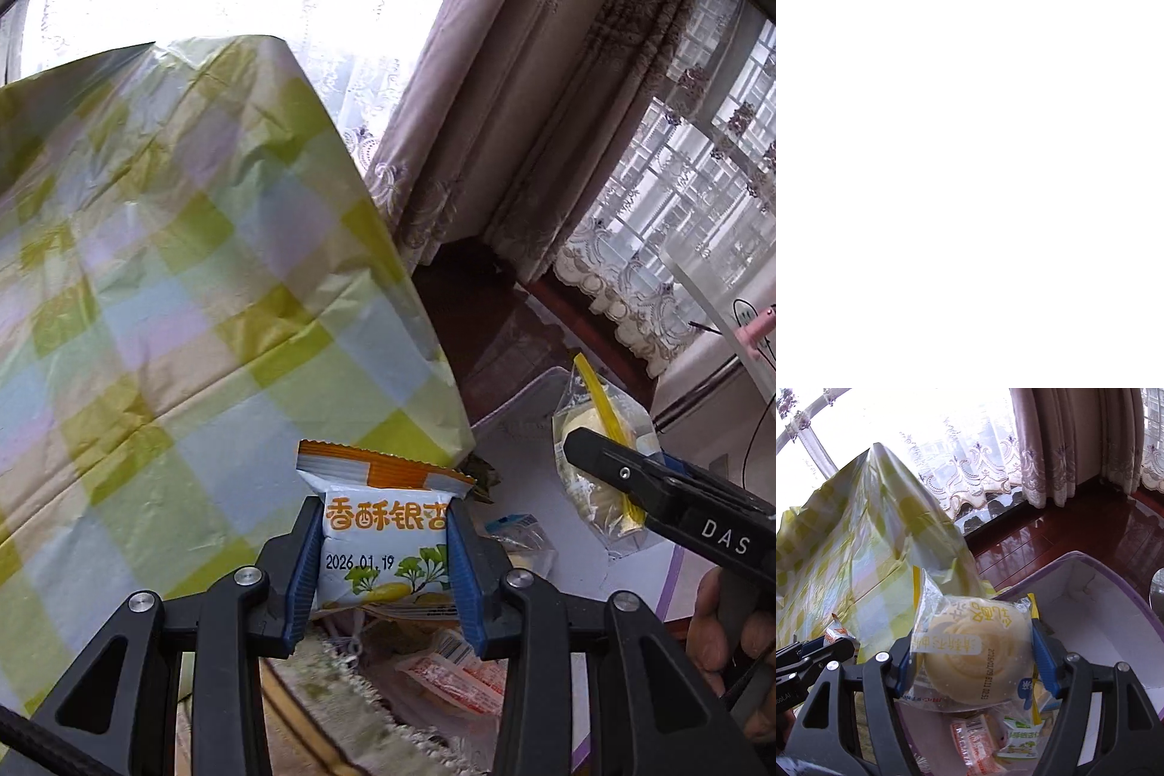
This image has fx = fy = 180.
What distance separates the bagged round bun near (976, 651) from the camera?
3.3 inches
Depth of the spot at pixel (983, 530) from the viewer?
42.1 inches
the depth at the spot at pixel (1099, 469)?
37.2 inches
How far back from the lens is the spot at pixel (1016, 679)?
3.4 inches
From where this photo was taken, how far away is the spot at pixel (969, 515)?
44.3 inches
